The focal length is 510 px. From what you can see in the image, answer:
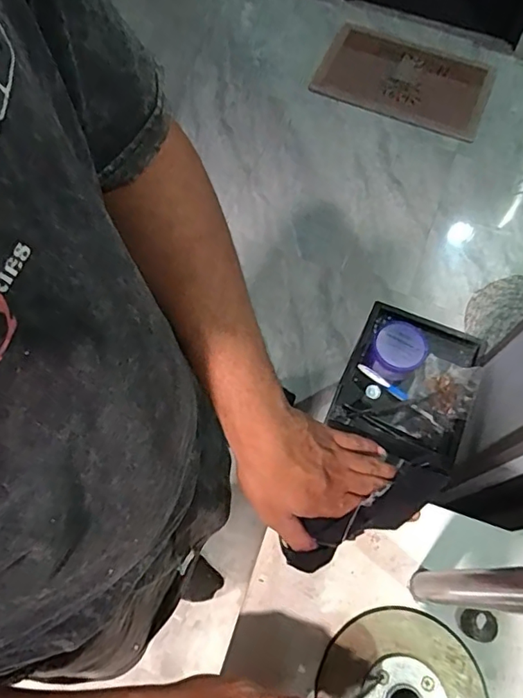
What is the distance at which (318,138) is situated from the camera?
1.75 metres

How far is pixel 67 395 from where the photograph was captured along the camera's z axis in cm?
23.6

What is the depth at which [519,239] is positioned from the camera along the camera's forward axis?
1.53 meters

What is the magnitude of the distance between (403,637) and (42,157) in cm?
43.4

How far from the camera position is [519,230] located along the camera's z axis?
5.043 ft

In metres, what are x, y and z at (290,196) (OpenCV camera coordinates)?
(0.093, -0.487, 1.632)

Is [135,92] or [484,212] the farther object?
[484,212]

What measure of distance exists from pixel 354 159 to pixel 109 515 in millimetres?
1645

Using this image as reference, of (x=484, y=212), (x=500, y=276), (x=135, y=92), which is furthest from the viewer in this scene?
(x=484, y=212)

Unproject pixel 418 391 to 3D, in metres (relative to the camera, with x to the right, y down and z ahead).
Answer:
(0.279, 0.075, 0.908)

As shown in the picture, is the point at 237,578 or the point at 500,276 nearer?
the point at 237,578

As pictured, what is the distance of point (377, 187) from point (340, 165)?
153mm

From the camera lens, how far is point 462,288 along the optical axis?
56.96 inches

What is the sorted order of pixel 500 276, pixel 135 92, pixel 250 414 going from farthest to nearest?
pixel 500 276 → pixel 250 414 → pixel 135 92

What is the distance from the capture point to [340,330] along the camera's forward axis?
140.7cm

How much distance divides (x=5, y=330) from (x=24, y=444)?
53mm

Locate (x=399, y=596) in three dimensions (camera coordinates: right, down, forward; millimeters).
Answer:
(118, 212, 437)

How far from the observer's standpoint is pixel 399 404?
35.58 inches

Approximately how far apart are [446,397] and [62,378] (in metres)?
0.79

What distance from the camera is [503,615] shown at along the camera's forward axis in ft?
1.42

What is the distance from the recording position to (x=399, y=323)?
92.3 cm

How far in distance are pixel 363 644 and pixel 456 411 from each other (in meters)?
0.56

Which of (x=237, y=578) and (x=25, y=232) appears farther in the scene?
(x=237, y=578)
